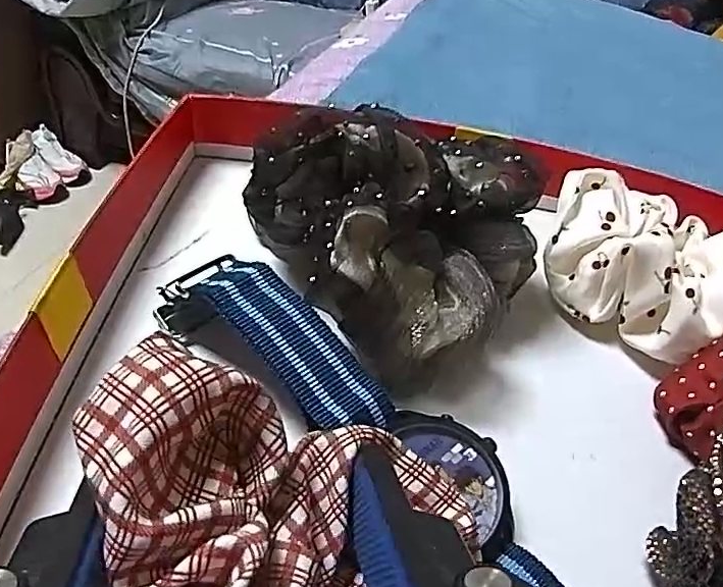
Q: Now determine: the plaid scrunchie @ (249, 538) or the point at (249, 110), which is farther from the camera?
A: The point at (249, 110) lies farther out.
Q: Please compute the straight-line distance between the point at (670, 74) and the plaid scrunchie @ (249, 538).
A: Roughly 52.0cm.
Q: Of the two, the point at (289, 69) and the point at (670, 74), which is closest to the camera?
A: The point at (670, 74) is the nearer one.
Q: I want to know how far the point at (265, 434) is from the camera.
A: About 11.0cm.
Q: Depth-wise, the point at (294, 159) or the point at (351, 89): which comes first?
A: The point at (294, 159) is nearer the lens.
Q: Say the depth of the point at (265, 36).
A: It's roughly 136.5cm from the lens.
